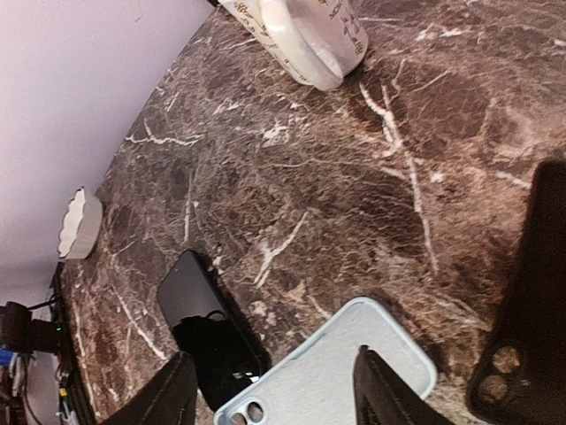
(1) What's the camera depth reading for pixel x=163, y=220? In inches, please. Just the number.
Solution: 13.7
(2) Checking: how far is pixel x=371, y=65 from my camera right now? In inches, please. Just the number.
Solution: 9.4
(3) What distance is pixel x=91, y=248 from the camera at? In inches, please. Just the number.
Solution: 18.3
(4) Please tell me whether pixel x=219, y=108 or pixel x=462, y=402 is farther from the camera.
Solution: pixel x=219, y=108
(5) Find the distance between pixel x=371, y=65 and pixel x=91, y=248. In inches, please. Just the number.
Solution: 20.0
